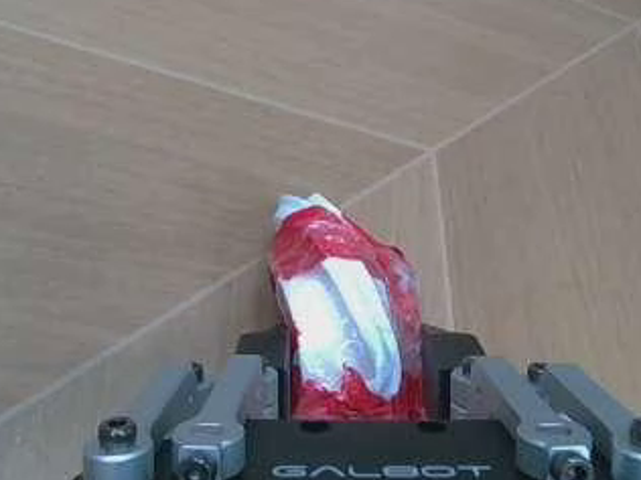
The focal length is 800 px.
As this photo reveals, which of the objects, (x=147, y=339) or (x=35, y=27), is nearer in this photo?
(x=147, y=339)

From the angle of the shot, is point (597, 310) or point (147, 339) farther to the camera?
point (597, 310)

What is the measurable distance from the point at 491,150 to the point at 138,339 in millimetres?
140

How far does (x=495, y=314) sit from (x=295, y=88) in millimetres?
94

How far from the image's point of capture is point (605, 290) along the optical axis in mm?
257

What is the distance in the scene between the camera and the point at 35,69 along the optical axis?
22.2 centimetres

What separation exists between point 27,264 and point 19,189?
22mm

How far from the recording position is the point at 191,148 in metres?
0.23

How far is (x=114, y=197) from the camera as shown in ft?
0.69

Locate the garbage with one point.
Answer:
(335, 308)

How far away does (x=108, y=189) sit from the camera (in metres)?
0.21

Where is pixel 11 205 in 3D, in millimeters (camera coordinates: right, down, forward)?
(-78, -9, 199)

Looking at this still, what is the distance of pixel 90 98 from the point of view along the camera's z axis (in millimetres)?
222

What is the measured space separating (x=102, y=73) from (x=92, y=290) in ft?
0.23

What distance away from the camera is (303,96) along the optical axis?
252 mm

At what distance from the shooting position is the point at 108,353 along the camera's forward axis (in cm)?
18.9

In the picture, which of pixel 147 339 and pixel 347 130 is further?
pixel 347 130

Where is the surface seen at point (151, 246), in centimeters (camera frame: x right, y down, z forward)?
(-4.4, 0.1, 20.6)
